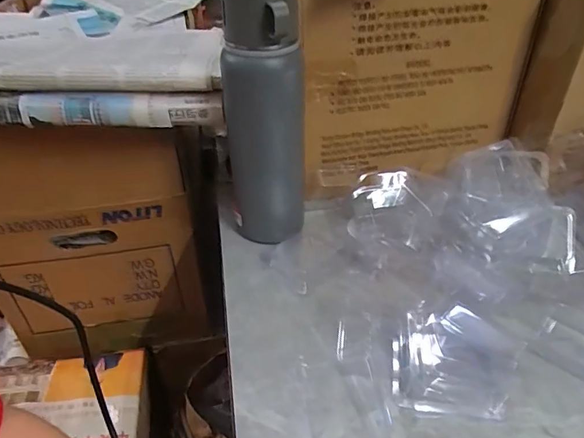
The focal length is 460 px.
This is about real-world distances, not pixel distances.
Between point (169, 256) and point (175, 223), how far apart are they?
6.9 centimetres

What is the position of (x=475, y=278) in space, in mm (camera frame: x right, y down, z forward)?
(187, 61, 466)

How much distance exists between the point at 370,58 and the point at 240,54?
16.4cm

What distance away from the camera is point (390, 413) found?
14.61 inches

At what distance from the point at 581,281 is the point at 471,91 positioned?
0.25 metres

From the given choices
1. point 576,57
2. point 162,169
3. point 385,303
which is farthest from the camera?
point 162,169

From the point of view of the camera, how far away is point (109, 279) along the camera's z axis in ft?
2.41

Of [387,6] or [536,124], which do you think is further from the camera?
[536,124]

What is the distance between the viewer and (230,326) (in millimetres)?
446

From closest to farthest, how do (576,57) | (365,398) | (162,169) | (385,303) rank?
(365,398)
(385,303)
(576,57)
(162,169)

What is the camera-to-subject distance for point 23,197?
62.2 centimetres

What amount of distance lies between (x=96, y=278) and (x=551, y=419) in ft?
2.10

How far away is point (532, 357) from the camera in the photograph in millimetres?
409

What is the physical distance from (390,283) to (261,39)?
263 mm

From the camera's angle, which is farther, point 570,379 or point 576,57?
point 576,57

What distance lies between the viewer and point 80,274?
0.72 metres

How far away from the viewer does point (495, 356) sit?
408 millimetres

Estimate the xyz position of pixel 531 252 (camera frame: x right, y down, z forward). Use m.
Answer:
(0.248, 0.035, 0.475)

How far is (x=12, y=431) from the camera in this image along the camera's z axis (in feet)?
0.95

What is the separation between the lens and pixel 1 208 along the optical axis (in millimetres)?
630

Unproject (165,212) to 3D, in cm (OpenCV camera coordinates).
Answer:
(-18.6, -0.9, 67.5)

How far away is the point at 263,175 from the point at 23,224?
371 mm

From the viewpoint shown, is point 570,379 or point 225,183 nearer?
point 570,379
